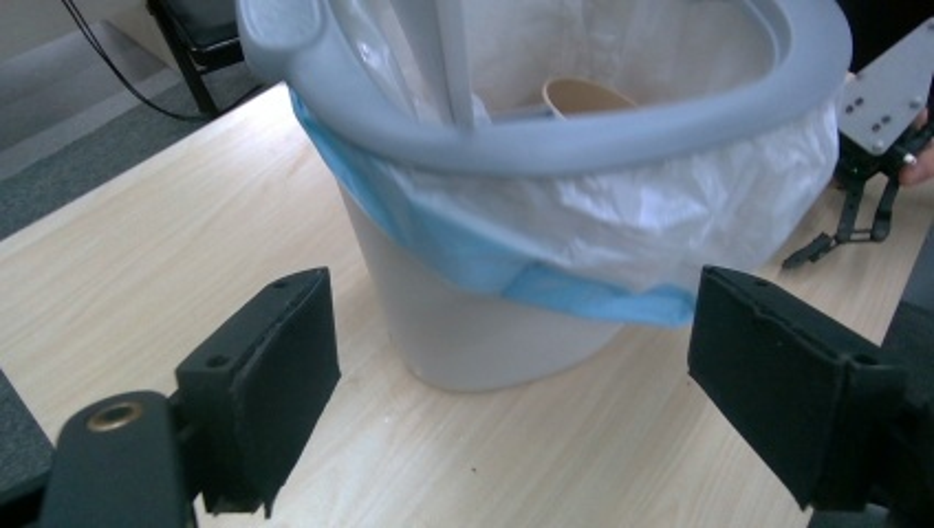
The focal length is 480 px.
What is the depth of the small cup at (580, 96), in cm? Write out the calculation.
Physical size: about 5.4 cm
Edge pixels: (545, 96), (626, 96)
Size in the image = 626 - 545 = 81 px
Distance = focal length * physical size / size in the image = 480 * 5.4 / 81 = 32.0 cm
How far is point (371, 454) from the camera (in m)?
0.321
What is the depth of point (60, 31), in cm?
122.3
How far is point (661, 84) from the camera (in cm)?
28.9
